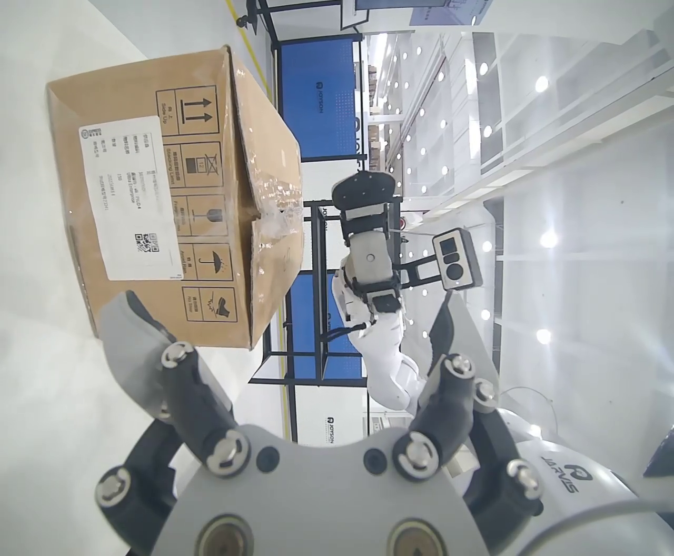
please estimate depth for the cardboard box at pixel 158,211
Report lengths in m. 0.20
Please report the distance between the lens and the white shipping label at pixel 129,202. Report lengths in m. 0.20
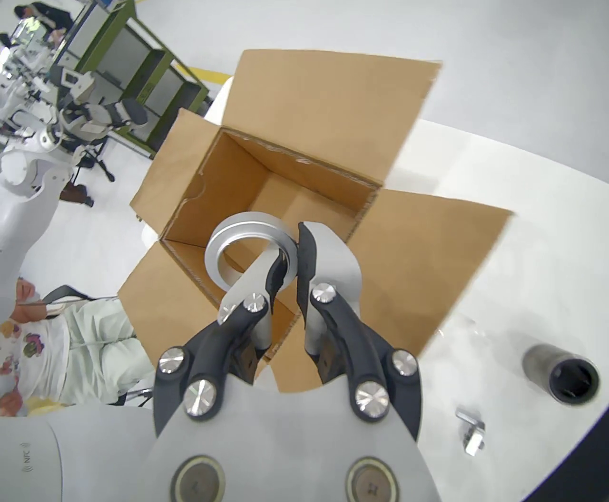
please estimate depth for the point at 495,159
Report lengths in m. 0.32
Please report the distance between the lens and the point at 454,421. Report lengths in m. 0.28
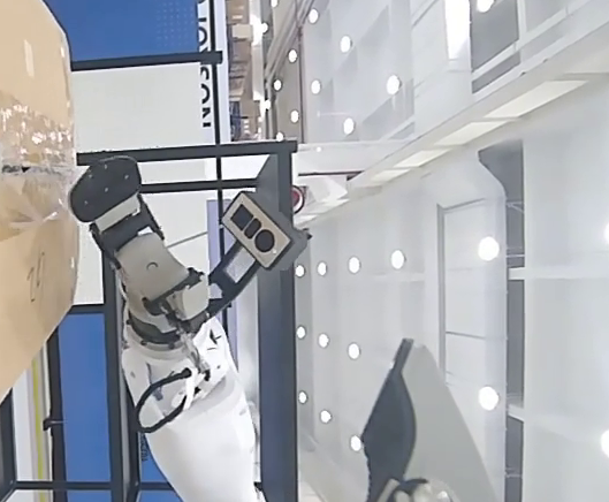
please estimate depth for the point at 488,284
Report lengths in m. 5.61
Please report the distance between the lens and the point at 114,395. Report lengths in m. 1.02
